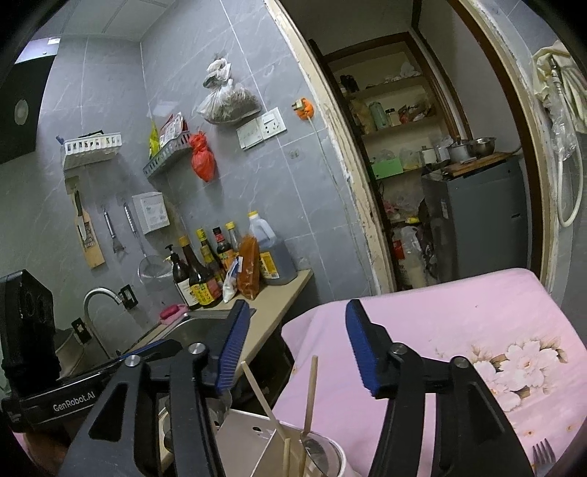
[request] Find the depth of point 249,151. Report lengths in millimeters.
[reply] 704 millimeters.
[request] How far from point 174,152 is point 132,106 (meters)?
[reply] 0.477 meters.
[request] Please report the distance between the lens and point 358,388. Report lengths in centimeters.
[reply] 26.7 centimeters.
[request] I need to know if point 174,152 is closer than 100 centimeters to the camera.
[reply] Yes.
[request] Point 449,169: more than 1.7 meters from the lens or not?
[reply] No.
